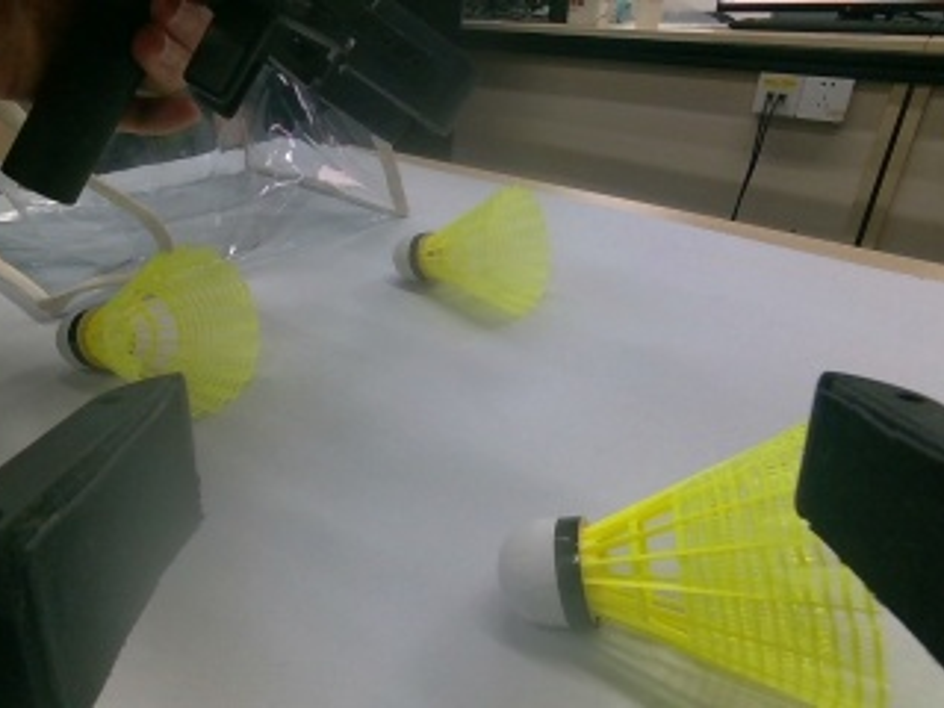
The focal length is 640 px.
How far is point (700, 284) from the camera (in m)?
0.357
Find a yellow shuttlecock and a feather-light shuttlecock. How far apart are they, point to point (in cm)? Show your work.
Yellow shuttlecock: at (485, 255), depth ≈ 32.8 cm
Feather-light shuttlecock: at (172, 325), depth ≈ 27.3 cm
Difference in the image plane ≈ 14.2 cm
Depth difference = 32.8 - 27.3 = 5.5 cm
Total distance = √(difference in the image plane² + depth difference²) = √(14.2² + 5.5²) = 15.2 cm
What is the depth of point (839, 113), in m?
1.260
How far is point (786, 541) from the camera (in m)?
0.125
